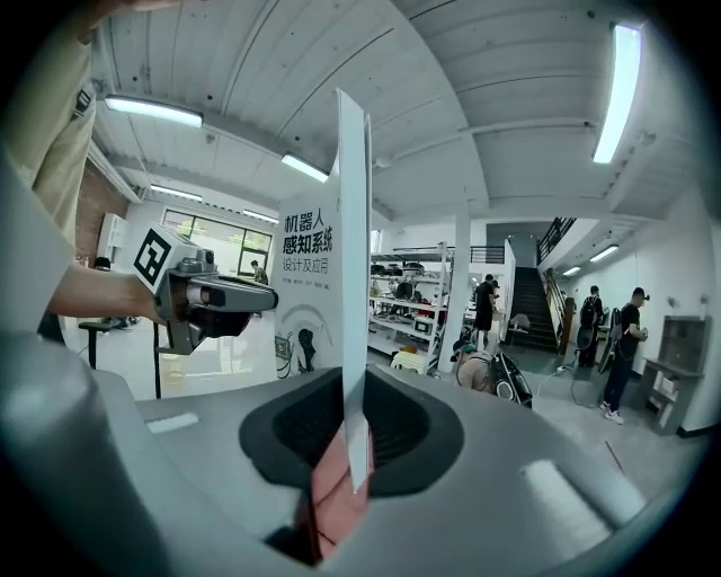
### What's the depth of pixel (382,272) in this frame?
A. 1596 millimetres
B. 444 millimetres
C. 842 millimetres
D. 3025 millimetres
D.

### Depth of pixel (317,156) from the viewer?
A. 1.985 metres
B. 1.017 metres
A.

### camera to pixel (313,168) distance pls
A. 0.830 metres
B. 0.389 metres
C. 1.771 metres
C.

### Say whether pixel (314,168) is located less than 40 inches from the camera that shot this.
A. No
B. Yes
A.

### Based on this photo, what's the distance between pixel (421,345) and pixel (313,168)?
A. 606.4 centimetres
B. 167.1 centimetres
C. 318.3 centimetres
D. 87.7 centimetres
C.

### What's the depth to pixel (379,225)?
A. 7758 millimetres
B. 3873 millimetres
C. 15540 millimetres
B.

